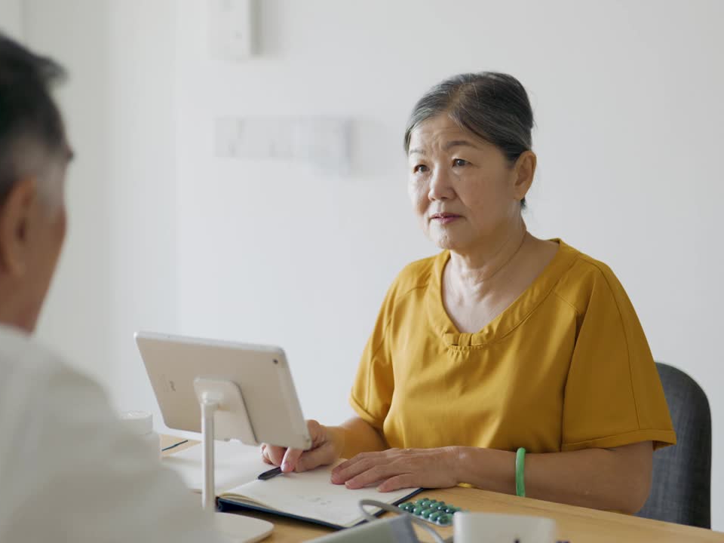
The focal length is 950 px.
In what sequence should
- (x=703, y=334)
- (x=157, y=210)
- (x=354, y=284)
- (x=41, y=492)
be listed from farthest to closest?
(x=157, y=210)
(x=354, y=284)
(x=703, y=334)
(x=41, y=492)

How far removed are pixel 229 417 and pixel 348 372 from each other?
5.66 ft

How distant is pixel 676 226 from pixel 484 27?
2.65 feet

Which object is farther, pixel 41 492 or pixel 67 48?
pixel 67 48

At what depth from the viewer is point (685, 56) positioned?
8.24ft

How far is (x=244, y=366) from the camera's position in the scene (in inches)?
54.4

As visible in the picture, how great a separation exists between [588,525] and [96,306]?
9.53 feet

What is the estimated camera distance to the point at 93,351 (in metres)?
3.94

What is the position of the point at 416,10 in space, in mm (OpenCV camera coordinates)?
(169, -808, 2926)

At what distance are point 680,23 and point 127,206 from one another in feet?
7.29

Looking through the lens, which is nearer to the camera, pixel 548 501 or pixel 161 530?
pixel 161 530

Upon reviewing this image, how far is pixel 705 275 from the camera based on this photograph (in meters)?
2.52

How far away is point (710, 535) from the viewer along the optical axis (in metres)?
1.36

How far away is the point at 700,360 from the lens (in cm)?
254

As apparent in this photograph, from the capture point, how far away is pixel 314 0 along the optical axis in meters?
3.12

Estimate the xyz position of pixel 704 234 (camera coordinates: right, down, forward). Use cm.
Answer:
(91, -10, 252)

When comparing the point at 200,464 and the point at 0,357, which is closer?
the point at 0,357

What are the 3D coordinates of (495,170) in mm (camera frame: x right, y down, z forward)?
(255, -193, 1805)

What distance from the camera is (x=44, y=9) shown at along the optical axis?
3782 millimetres

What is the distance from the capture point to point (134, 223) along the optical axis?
377cm

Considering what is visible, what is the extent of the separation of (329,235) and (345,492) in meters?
1.70

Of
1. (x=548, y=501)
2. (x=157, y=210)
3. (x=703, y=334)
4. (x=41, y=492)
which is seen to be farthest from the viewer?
(x=157, y=210)

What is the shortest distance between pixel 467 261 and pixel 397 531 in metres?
0.88
